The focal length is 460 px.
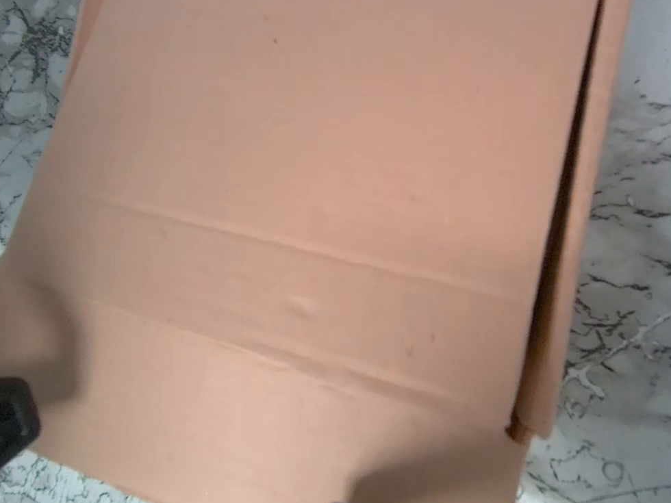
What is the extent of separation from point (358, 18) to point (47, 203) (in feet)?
0.32

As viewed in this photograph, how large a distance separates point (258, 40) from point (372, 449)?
0.329 ft

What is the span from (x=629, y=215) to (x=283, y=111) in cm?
9.9

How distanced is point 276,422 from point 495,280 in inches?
2.23

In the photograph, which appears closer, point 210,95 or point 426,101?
point 426,101

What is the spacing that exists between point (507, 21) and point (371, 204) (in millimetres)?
50

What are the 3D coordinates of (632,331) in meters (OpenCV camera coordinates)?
(0.085, 0.021, 0.116)

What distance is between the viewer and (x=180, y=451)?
0.12m

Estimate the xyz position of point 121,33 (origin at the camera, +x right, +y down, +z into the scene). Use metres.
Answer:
(-0.059, -0.058, 0.151)

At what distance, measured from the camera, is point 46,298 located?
140mm

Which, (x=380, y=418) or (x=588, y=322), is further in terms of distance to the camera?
(x=588, y=322)

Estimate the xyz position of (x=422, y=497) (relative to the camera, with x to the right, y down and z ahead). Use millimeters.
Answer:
(18, 47, 90)

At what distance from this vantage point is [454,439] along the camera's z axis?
0.291 feet

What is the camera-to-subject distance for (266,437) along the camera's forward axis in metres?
0.11

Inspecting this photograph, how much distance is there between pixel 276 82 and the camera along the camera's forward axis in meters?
0.12

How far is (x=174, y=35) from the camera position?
14.2 centimetres

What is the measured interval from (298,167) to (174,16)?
6.1 centimetres

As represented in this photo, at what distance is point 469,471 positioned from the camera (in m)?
0.09

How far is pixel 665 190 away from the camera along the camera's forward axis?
11.6 centimetres

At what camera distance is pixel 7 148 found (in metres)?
0.28

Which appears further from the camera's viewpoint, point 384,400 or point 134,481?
point 134,481
